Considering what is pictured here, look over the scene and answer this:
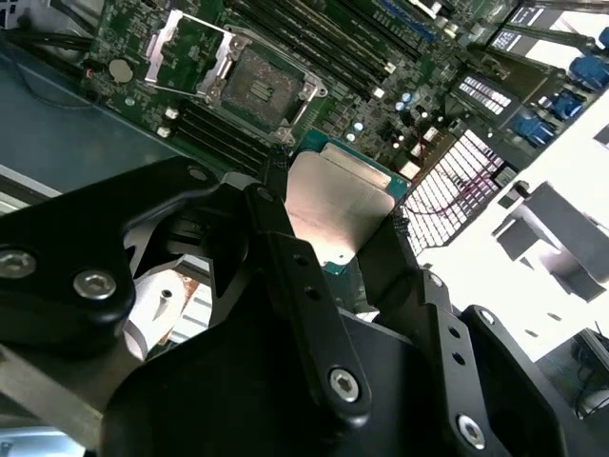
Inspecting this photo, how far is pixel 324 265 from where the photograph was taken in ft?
0.518

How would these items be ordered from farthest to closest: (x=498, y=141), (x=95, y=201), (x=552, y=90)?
(x=498, y=141) > (x=552, y=90) > (x=95, y=201)

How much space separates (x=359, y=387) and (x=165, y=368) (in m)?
0.032

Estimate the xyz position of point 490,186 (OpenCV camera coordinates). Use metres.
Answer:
(0.123, -0.027, 0.247)

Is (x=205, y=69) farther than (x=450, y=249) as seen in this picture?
Yes

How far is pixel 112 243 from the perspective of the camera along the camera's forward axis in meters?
0.072

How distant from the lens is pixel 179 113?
341 mm

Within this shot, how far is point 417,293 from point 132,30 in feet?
1.080

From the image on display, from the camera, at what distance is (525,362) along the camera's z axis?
0.095 metres

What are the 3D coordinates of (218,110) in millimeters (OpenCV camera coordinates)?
(-78, -107, 349)

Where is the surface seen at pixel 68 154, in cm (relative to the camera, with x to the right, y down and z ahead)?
(-17.5, -5.4, 27.9)

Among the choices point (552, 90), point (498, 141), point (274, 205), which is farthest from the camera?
point (498, 141)

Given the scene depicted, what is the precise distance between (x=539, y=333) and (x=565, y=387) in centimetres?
193.9

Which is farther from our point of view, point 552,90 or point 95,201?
point 552,90

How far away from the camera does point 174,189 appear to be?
94 mm

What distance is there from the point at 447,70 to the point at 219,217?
304 millimetres

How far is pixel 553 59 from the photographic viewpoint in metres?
0.337

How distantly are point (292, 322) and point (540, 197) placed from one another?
1.362ft

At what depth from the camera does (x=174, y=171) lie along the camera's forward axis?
100 mm

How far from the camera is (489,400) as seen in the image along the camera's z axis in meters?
0.095

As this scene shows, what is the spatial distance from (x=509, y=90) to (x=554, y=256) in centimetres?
28.5

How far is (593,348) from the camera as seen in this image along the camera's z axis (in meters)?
1.179

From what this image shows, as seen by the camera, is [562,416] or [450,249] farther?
[450,249]
